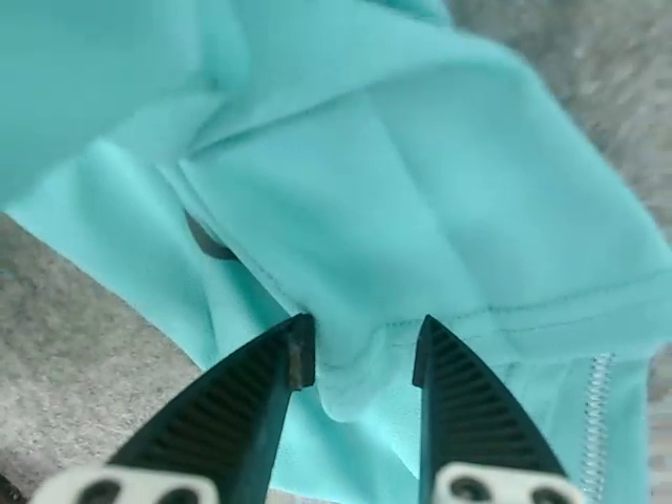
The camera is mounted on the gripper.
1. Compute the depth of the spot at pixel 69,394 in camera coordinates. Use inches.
7.1 inches
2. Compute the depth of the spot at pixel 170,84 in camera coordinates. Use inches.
4.4 inches
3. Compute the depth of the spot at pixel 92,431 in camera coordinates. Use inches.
7.5 inches
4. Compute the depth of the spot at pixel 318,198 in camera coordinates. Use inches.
4.9 inches
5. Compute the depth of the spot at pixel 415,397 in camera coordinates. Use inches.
6.2 inches
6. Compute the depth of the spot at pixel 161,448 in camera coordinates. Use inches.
3.1 inches
